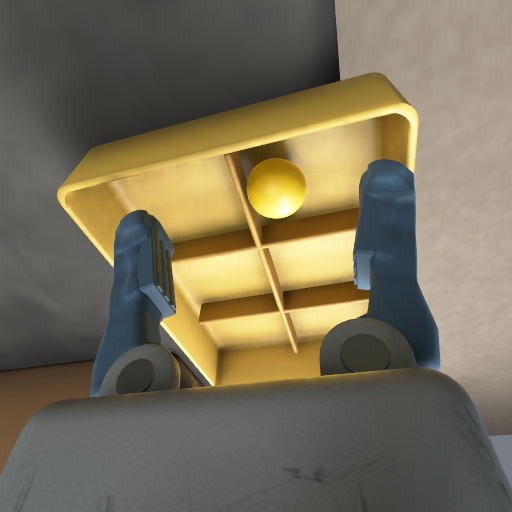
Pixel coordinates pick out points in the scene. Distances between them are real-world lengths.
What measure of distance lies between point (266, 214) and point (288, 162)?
23 millimetres

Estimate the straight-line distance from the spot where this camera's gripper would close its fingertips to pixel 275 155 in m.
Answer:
0.035

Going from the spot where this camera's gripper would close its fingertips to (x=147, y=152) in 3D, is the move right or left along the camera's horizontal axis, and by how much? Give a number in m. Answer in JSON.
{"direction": "left", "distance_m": 0.041}

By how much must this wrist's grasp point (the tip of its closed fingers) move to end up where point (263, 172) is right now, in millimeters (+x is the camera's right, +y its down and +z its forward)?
(2, -16, 7)

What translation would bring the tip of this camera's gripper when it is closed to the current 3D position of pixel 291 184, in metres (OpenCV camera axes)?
(0.013, -0.011, 0.005)

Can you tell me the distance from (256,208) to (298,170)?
0.076ft

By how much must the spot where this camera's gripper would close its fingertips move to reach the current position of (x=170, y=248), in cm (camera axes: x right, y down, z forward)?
(-3.4, 1.5, 0.4)

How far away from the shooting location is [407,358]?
0.200 feet

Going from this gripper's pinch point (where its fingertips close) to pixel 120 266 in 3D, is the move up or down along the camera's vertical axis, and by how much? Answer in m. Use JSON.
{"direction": "down", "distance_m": 0.021}

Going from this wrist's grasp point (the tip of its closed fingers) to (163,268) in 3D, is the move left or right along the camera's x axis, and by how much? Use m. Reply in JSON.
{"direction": "left", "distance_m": 0.032}

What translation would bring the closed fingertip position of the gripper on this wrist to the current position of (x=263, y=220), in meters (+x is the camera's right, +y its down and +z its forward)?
(0.003, -0.001, 0.046)

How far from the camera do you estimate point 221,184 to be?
0.502 ft

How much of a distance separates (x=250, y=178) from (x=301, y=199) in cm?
2.3

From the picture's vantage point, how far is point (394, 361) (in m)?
0.061

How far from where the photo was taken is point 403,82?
31.81 inches

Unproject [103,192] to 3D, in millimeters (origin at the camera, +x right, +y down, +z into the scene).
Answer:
(-69, -29, 147)

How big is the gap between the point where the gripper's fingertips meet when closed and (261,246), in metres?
0.040

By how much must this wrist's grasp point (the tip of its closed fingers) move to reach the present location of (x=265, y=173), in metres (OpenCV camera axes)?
(0.003, -0.015, 0.007)

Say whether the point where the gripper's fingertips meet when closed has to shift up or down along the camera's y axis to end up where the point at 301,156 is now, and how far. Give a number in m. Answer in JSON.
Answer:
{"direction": "up", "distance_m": 0.026}

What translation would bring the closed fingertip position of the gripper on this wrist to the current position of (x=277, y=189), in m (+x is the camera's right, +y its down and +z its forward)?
(0.008, -0.008, 0.004)
